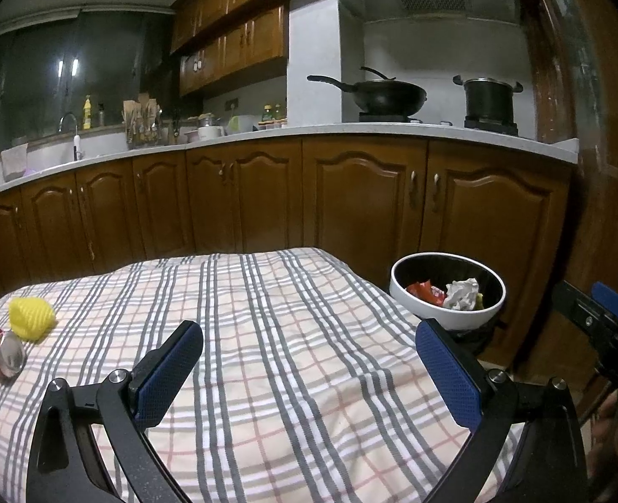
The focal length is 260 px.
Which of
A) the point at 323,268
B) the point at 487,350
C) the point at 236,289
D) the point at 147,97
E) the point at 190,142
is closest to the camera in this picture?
the point at 236,289

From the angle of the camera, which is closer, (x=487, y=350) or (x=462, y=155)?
(x=462, y=155)

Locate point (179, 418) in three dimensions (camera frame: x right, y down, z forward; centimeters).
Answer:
(-11.6, 15.2, 17.8)

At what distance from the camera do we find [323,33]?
37.52 inches

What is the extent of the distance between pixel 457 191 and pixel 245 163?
879 millimetres

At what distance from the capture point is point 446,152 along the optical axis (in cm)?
61.7

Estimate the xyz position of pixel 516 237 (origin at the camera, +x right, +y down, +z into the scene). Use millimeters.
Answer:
(586, -34, 562)

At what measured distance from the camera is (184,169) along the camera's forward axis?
142.4 cm

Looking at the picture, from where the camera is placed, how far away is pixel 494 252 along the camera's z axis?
0.616m

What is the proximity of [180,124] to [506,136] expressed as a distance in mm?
2012

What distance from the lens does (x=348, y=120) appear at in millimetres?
1112

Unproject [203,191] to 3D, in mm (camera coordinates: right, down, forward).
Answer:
(-599, -337, 1370)

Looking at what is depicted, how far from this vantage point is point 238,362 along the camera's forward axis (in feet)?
0.840

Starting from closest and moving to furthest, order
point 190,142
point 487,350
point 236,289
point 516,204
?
point 236,289, point 516,204, point 487,350, point 190,142

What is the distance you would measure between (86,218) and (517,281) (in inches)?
73.56

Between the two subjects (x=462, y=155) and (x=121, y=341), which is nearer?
(x=121, y=341)

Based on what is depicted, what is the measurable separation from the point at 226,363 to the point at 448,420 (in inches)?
9.11

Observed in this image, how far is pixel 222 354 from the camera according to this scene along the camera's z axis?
10.43 inches

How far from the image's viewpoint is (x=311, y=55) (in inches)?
40.94

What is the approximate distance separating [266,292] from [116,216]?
1.275m

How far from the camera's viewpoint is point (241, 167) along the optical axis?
1129mm

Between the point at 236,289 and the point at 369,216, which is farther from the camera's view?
the point at 369,216

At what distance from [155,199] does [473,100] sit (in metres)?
1.653
